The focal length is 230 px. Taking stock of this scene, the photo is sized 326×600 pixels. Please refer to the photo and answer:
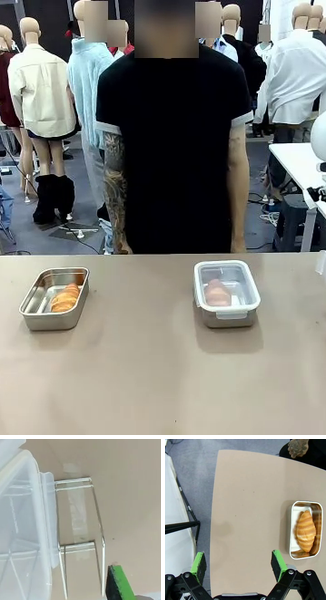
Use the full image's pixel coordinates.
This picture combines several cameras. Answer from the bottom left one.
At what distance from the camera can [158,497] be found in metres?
0.25

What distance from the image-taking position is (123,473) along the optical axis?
0.24 meters

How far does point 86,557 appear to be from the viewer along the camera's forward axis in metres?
0.29

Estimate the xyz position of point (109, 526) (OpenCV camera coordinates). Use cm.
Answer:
(3.4, 0.8, 26.9)

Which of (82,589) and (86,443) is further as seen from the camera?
(82,589)

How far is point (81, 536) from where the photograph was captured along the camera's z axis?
274 mm

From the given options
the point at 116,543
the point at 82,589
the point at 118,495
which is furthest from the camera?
the point at 82,589

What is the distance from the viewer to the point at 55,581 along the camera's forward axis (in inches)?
12.28

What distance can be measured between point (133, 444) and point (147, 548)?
5.28 inches

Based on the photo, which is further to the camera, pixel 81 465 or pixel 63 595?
pixel 63 595

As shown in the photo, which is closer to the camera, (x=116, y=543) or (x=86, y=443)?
(x=86, y=443)

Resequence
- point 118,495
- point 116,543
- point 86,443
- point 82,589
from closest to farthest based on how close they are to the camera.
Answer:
1. point 86,443
2. point 118,495
3. point 116,543
4. point 82,589

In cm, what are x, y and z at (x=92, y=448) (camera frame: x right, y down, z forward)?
(1.2, -7.1, 22.3)

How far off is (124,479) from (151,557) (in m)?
0.12

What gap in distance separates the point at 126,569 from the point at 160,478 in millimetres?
130

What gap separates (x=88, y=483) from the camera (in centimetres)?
24.2

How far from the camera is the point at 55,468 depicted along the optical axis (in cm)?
23.3

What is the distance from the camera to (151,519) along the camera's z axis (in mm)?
267

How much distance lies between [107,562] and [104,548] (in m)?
0.03

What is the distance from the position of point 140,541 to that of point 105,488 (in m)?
0.08

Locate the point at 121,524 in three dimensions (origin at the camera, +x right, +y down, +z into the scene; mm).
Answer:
(48, 6, 269)

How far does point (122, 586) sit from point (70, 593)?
227 millimetres

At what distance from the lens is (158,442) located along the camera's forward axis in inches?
8.71
